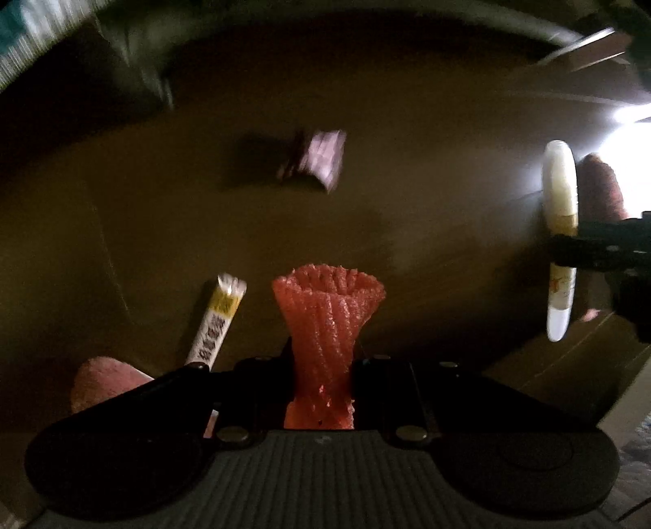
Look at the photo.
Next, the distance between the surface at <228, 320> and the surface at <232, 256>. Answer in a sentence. The vector from the surface at <228, 320> to the surface at <232, 256> has a length of 59 mm.
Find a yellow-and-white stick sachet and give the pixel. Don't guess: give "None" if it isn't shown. <216, 326>
